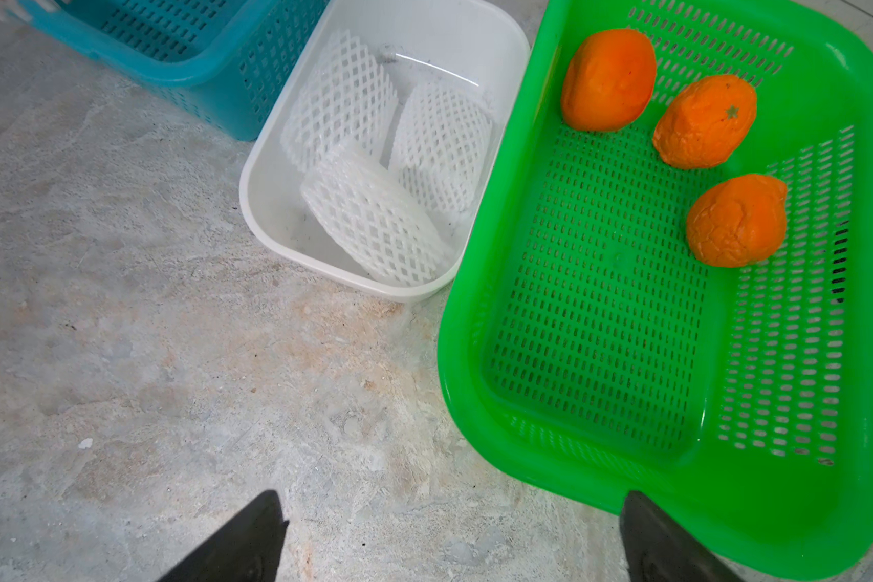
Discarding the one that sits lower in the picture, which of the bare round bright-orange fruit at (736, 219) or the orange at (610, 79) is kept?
The orange
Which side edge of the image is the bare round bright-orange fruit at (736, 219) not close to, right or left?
Left
